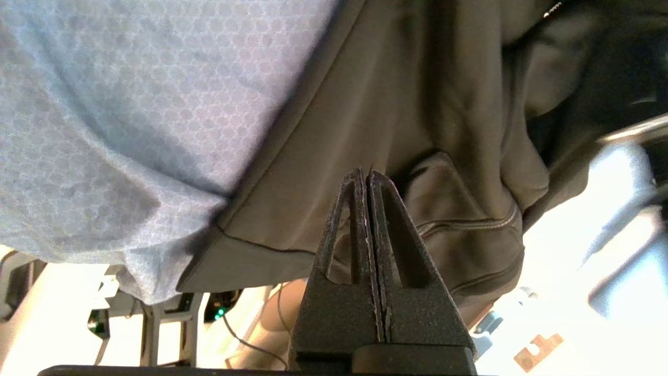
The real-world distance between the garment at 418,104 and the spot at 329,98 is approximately seventy-nine millimetres.
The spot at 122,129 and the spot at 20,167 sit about fifty-three millimetres from each other.
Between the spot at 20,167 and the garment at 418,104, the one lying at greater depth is the garment at 418,104.
